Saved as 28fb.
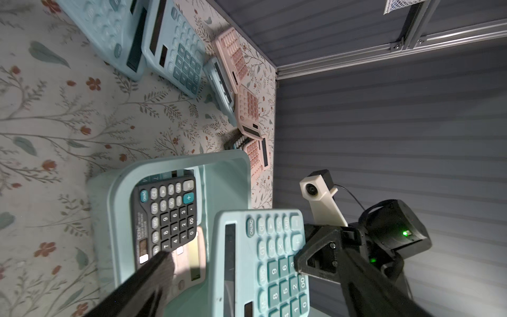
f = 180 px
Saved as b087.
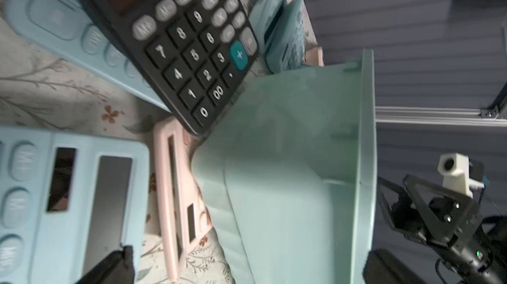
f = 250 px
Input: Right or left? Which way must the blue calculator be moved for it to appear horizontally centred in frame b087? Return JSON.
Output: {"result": "right"}
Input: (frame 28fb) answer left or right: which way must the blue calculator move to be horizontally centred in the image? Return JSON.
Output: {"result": "right"}
